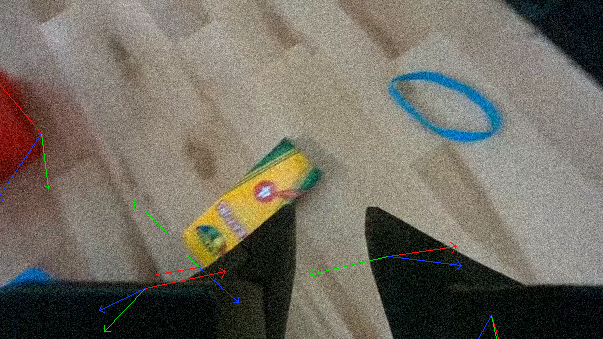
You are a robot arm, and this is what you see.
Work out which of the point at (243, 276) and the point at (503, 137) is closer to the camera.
The nearer to the camera, of the point at (243, 276) and the point at (503, 137), is the point at (243, 276).

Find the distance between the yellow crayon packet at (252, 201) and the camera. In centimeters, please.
From where the picture was taken, the yellow crayon packet at (252, 201) is about 20.0 centimetres away.

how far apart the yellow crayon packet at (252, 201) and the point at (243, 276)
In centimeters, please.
A string stretched from the yellow crayon packet at (252, 201) to the point at (243, 276) would measure 14.0 centimetres.

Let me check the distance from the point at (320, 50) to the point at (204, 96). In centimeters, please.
The segment joining the point at (320, 50) and the point at (204, 96) has a length of 9.7 centimetres.

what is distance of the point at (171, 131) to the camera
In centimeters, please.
From where the picture was taken, the point at (171, 131) is about 23.4 centimetres away.

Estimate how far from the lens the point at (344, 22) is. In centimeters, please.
The point at (344, 22) appears at a camera distance of 23.9 centimetres.

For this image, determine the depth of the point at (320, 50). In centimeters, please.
The z-distance from the camera to the point at (320, 50) is 23.5 centimetres.

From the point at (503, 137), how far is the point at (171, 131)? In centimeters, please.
The distance separating the point at (503, 137) and the point at (171, 131) is roughly 23.7 centimetres.

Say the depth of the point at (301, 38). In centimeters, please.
The point at (301, 38) has a depth from the camera of 24.0 centimetres.

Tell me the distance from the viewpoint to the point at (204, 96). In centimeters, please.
The z-distance from the camera to the point at (204, 96) is 23.7 centimetres.

